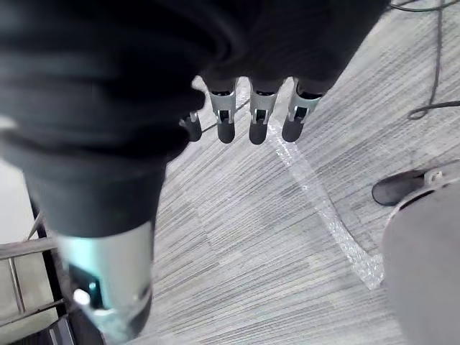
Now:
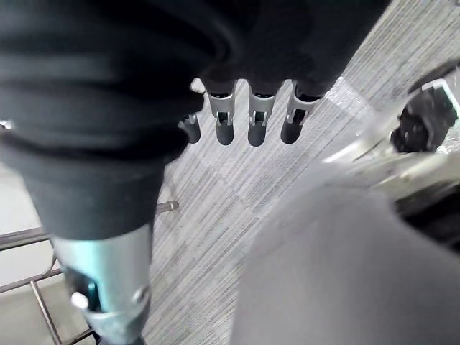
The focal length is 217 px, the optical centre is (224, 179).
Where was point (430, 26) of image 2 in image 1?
[390, 160]
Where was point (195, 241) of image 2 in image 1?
[160, 261]
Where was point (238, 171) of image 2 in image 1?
[209, 216]
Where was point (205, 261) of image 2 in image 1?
[164, 280]
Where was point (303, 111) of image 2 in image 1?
on the gripper
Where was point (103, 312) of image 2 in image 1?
on the gripper
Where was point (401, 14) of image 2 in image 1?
[370, 140]
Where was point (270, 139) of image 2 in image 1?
[241, 200]
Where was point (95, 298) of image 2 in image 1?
on the gripper
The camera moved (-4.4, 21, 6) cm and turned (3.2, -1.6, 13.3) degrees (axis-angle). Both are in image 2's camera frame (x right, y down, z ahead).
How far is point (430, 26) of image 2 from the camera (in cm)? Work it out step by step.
Match in image 1: (390, 160)
Lens distortion: too large to triangulate
Depth ≈ 43.7 cm
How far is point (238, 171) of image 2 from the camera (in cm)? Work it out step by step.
Match in image 1: (209, 216)
Lens distortion: small
Corrected for the turn = (209, 216) rotated by (-3.2, 1.6, -13.3) degrees = (225, 230)
Disparity in y = 230 - 171 = 59 px
Pixels from centre = 230 - 179 = 51 px
Depth = (focal length * move down - pixels from centre * move ahead) / disparity = (217 * 21 - 51 * 6) / 59 = (4557 - 306) / 59 = 4251 / 59 = 72.1 cm
